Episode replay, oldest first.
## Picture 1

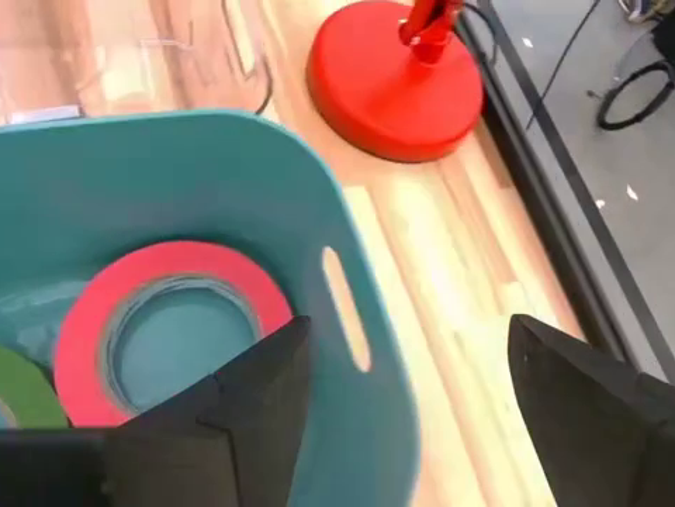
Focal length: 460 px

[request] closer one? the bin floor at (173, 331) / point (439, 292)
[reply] the bin floor at (173, 331)
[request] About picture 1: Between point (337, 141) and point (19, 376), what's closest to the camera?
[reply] point (19, 376)
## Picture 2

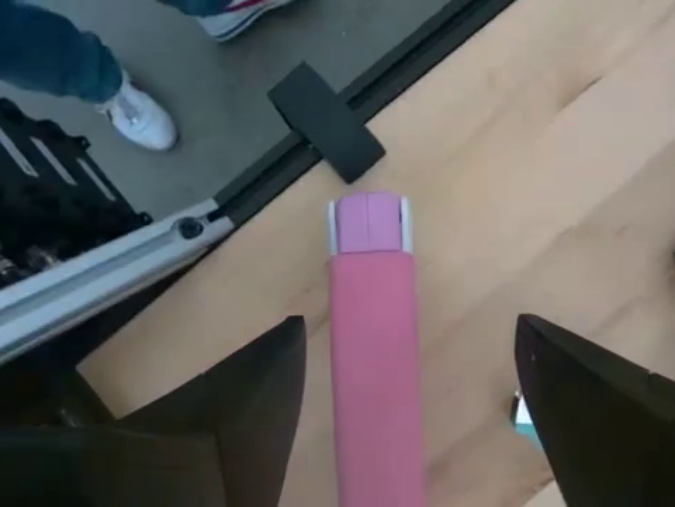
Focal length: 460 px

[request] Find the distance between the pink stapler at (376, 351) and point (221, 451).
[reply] 0.123 meters
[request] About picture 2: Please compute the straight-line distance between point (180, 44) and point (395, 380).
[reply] 0.864 meters
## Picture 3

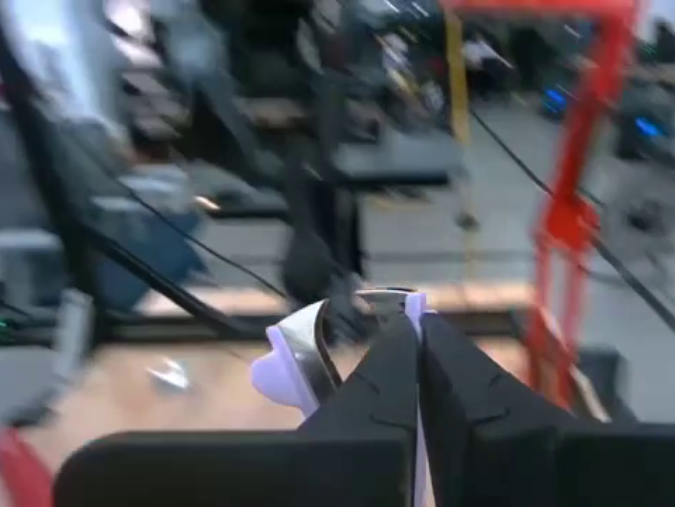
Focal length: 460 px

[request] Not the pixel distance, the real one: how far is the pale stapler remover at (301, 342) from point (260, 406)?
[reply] 0.551 meters
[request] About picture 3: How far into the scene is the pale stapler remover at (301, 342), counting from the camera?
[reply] 0.130 meters
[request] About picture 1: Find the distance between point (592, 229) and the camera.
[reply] 1.498 meters
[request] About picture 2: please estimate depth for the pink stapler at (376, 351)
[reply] 0.177 meters
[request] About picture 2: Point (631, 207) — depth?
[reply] 0.226 meters
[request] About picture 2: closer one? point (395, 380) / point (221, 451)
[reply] point (221, 451)
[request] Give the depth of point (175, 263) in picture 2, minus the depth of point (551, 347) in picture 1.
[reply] 0.149 meters
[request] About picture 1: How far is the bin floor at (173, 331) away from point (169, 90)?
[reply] 0.177 meters
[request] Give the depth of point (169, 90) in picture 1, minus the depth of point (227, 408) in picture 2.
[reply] 0.275 meters
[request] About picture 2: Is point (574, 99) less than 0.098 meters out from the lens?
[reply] nope
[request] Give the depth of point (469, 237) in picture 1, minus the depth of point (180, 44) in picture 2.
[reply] -0.504 meters
